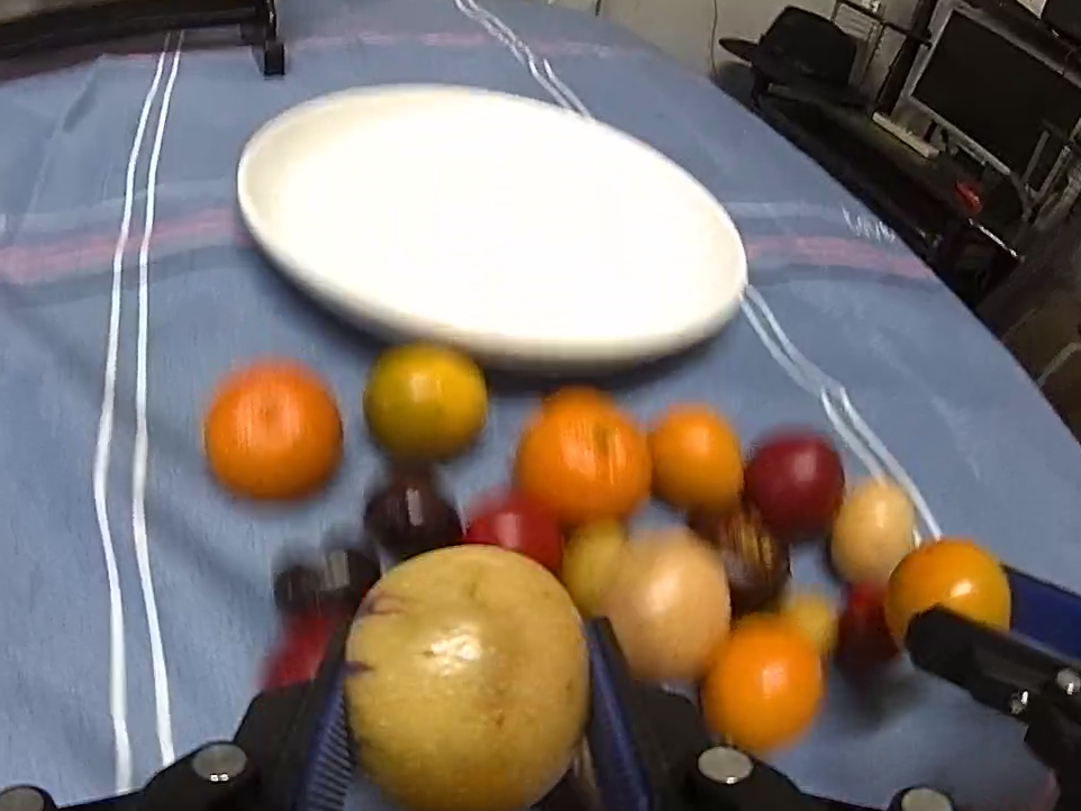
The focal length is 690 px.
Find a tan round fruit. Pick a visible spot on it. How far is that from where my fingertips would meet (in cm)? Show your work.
Where the fingertips would meet: pixel (466, 636), depth: about 13.1 cm
Tan round fruit: pixel (471, 683), depth: about 9.5 cm
Forward = object depth - fingertip depth = 9.5 - 13.1 = -3.6 cm
Right of the fingertips: about 0.1 cm
Down from the fingertips: about -0.3 cm
Straight-line distance = sqrt(forward^2 + right^2 + down^2) = sqrt((-3.6)^2 + 0.1^2 + (-0.3)^2) = 3.6 cm
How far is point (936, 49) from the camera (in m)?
1.092
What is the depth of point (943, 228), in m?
0.869
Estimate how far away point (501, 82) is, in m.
0.491
